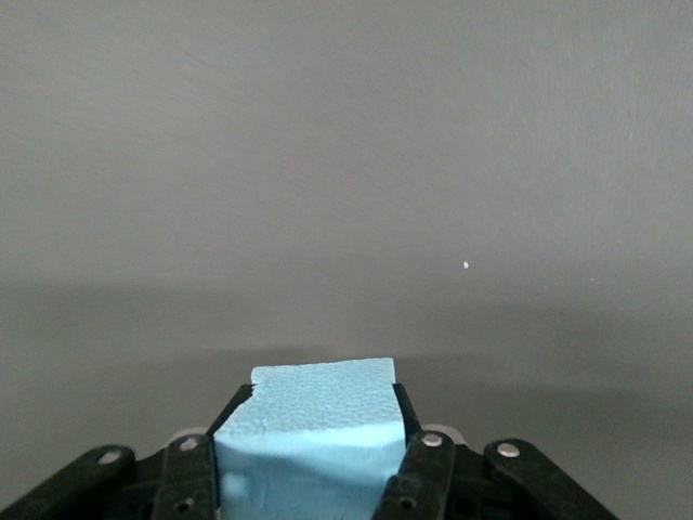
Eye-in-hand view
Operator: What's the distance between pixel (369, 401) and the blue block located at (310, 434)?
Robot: 0.024m or so.
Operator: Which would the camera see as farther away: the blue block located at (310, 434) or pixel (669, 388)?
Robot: Pixel (669, 388), I'd say.
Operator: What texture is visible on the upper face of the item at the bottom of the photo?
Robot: Rough and dimpled
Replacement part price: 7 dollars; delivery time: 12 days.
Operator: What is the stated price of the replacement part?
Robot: The replacement part is priced at 7 dollars.
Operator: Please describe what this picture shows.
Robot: A light blue block sits between the black fingers of a gripper, in front of a plain grey surface.
